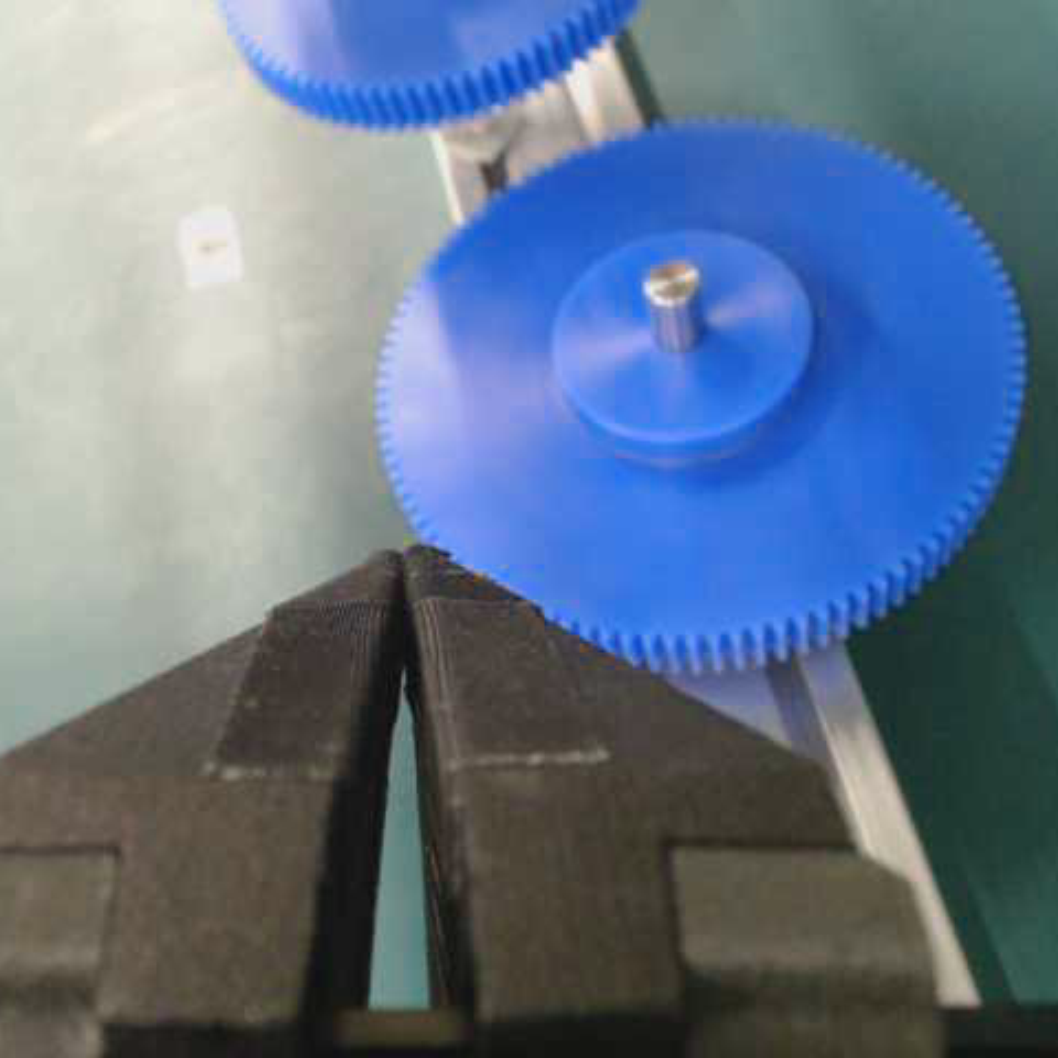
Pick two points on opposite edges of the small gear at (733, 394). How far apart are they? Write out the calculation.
True size ≈ 14.4 cm
Opposite edges: (462, 229), (966, 537)
Size in the image = √((966 − 462)² + (537 − 229)²) = 591 px
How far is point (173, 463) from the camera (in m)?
0.42
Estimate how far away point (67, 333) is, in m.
0.45
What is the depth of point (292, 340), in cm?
43.1
